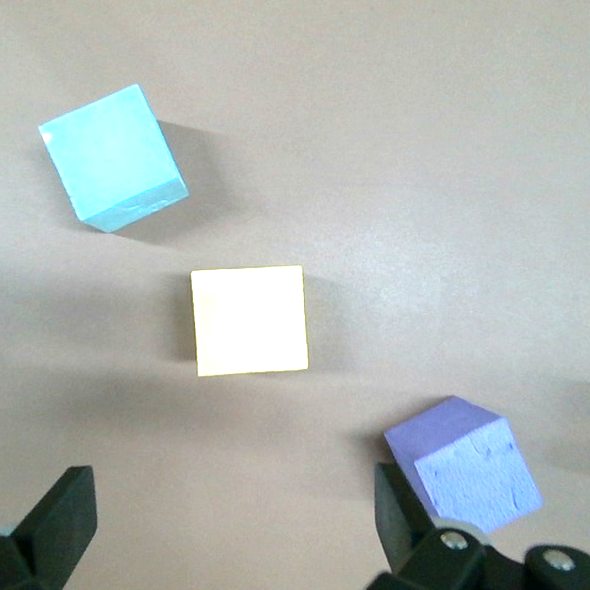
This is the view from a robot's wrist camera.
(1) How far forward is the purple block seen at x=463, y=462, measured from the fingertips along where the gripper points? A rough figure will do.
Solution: I'd say 11 centimeters.
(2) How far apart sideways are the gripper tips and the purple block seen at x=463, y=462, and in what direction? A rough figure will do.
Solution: Maybe 13 centimeters right.
